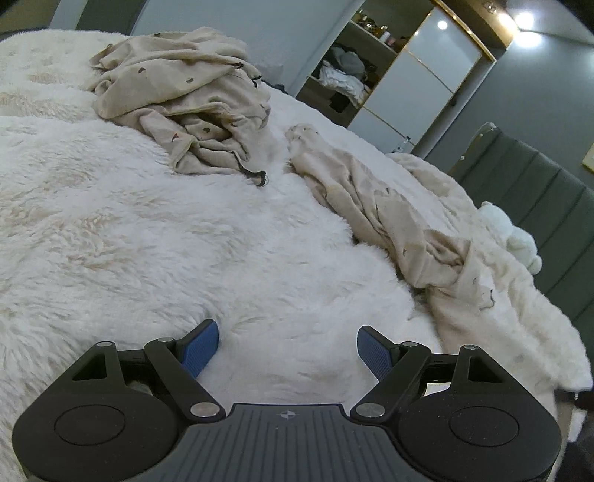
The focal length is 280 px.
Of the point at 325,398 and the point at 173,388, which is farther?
the point at 325,398

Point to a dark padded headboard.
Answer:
(538, 193)

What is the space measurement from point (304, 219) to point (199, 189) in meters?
0.10

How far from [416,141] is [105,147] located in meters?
2.02

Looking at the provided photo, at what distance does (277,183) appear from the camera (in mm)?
285

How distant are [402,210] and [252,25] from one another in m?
2.02

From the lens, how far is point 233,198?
8.59 inches

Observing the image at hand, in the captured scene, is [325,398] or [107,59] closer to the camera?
[325,398]

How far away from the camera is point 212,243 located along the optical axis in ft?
0.56

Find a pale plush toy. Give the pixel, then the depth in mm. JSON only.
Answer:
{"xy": [516, 237], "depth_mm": 825}

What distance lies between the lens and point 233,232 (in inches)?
7.46

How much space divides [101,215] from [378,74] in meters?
2.03

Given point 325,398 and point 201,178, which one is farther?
point 201,178

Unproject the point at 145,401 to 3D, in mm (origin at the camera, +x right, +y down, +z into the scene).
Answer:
(-36, 36, 56)

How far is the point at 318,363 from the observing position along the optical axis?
0.15 meters

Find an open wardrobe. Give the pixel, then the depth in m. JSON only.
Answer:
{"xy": [371, 67], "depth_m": 1.515}

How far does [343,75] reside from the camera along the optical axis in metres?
1.51

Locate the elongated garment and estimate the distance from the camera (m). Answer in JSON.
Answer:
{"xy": [390, 215], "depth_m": 0.288}

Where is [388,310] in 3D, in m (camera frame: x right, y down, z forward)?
(0.086, 0.045, 0.225)

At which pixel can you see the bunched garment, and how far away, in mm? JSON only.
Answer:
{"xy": [182, 108], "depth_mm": 226}

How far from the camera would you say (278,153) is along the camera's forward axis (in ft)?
1.16

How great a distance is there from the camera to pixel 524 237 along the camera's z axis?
2.671 ft
